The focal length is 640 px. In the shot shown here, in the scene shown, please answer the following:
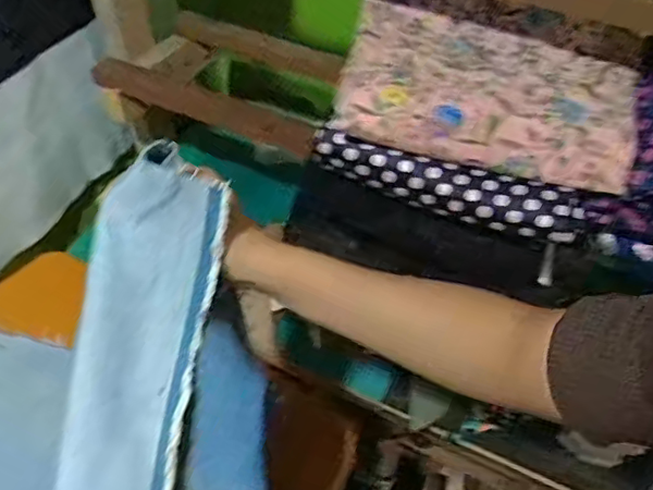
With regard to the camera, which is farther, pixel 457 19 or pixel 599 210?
pixel 457 19

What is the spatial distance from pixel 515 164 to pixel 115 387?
1.142 feet

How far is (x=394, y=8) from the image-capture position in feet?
1.959

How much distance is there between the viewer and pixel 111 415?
0.404m

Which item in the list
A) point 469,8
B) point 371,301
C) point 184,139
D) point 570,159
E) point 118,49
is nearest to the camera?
point 371,301

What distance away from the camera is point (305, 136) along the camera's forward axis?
76.9 cm

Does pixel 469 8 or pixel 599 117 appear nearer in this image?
pixel 599 117

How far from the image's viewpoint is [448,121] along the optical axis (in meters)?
0.524

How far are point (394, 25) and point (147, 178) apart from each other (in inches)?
11.86

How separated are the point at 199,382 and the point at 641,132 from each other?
39.4 centimetres

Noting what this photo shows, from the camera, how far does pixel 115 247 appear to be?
1.371 feet

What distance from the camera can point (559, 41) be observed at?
56.4 centimetres

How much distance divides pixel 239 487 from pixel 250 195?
2.255ft

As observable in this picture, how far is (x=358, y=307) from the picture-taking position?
448mm

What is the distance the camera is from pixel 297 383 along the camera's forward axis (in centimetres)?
90.4

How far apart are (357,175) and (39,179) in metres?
0.540

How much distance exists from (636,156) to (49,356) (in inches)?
23.98

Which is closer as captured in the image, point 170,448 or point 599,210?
point 170,448

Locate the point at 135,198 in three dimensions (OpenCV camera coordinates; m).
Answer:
(-0.122, -0.029, 0.408)

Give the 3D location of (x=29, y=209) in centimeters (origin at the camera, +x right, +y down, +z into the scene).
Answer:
(-41.4, -4.9, 89.6)

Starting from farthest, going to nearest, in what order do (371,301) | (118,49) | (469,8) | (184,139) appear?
(184,139)
(118,49)
(469,8)
(371,301)

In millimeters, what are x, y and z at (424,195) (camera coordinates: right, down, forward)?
(84, -42, 549)

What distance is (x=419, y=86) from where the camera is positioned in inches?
21.36
